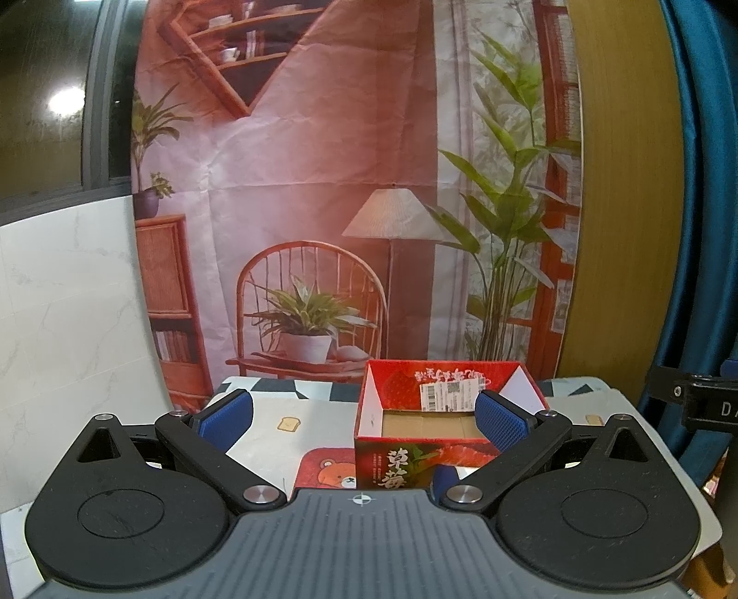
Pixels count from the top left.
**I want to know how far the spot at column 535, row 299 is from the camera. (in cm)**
I'd say 83.2 cm.

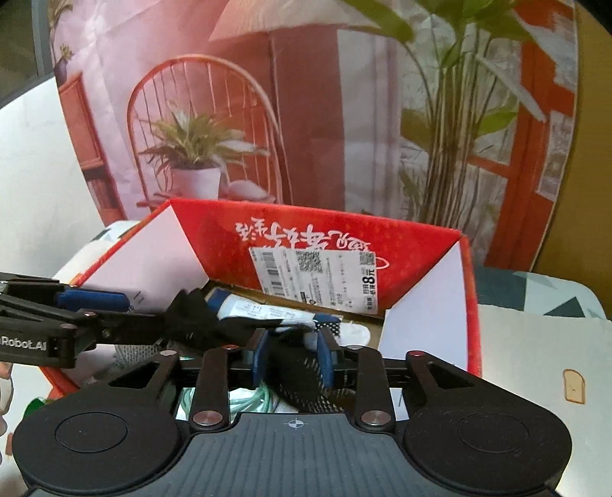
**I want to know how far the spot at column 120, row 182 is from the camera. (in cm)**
I'd say 70.3 cm.

